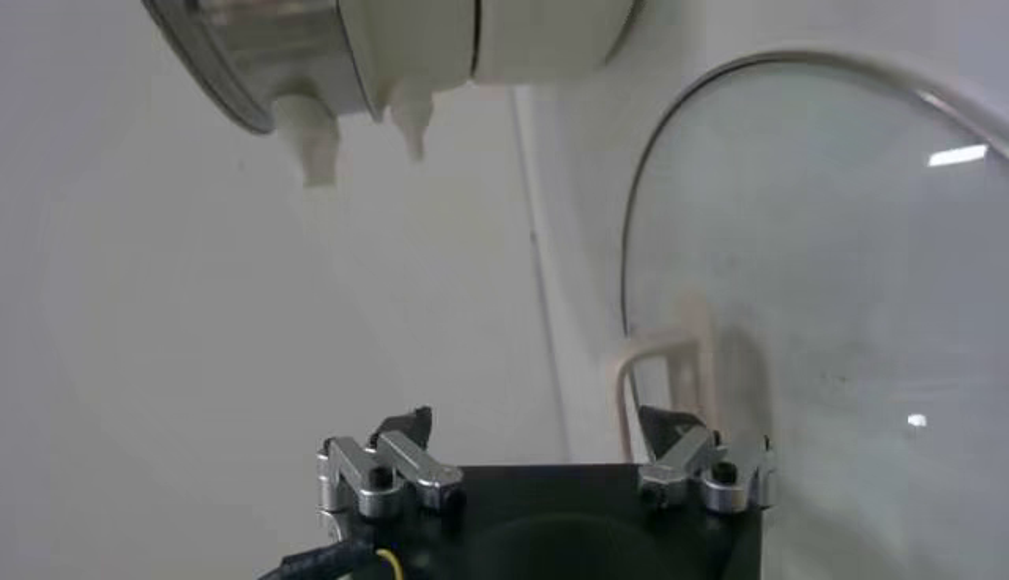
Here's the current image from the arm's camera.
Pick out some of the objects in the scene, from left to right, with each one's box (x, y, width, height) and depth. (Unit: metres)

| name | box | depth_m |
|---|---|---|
| white plastic hook | [273, 95, 68, 93] | 0.266 |
| white plastic hook | [389, 79, 45, 83] | 0.268 |
| glass pot lid | [623, 57, 386, 523] | 0.172 |

